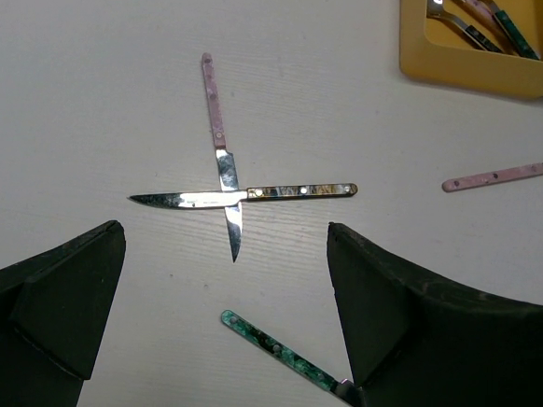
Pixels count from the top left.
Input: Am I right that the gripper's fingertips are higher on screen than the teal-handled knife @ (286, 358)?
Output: Yes.
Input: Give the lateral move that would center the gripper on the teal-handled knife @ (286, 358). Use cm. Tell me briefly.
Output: Maybe 5.0 cm to the right.
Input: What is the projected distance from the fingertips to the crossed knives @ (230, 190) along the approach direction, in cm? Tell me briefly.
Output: Roughly 15.5 cm.
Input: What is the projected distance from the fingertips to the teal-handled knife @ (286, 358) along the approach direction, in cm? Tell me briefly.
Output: About 0.8 cm.
